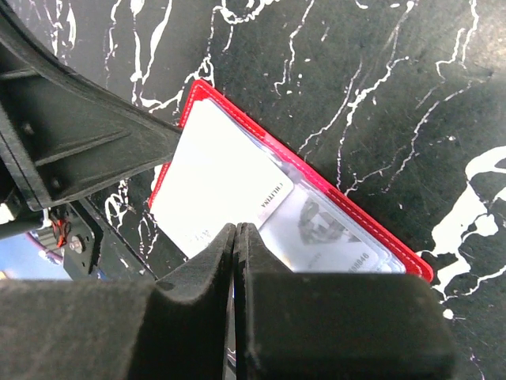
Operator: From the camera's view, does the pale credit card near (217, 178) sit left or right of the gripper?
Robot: Left
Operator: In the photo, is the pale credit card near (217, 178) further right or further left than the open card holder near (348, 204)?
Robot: Left
